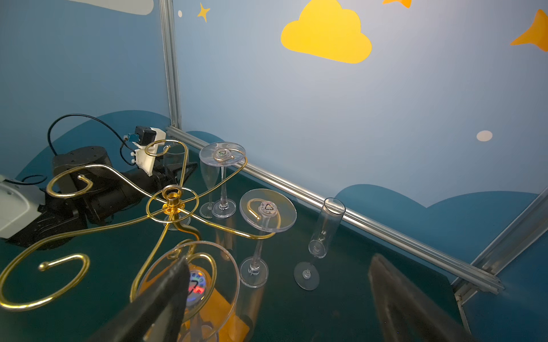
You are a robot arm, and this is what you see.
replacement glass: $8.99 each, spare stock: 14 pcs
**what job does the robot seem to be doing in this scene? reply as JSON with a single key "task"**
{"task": "hanging glasses on a gold rack"}

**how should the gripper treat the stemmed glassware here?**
Grip it gently by the stem and keep it clear of the metal arms, since it looks fragile.

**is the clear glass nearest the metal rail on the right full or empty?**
looks empty

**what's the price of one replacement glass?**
$8.99

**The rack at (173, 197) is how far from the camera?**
23.2 cm.

